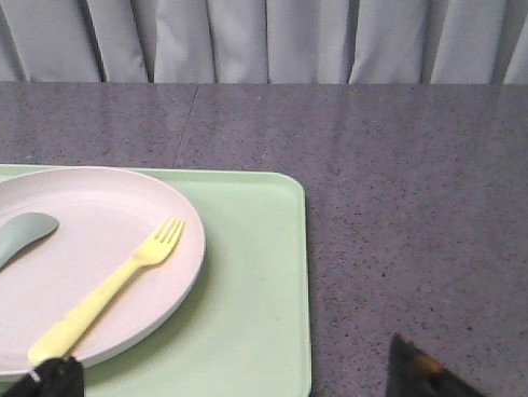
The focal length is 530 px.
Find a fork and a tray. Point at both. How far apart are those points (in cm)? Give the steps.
Fork: pixel (59, 339), depth ~ 35.3 cm
Tray: pixel (225, 366), depth ~ 33.9 cm
Offset across the image ~ 11.1 cm
Depth offset = 35.3 - 33.9 = 1.4 cm
Straight-line distance = sqrt(offset across the image**2 + depth offset**2) = sqrt(11.1**2 + 1.4**2) = 11.2 cm
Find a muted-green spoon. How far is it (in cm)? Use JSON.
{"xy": [28, 227], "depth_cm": 43.1}
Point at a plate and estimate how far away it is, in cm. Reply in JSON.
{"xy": [106, 207], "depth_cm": 47.2}
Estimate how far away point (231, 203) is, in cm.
48.0
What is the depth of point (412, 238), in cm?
43.6
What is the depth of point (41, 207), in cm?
46.6
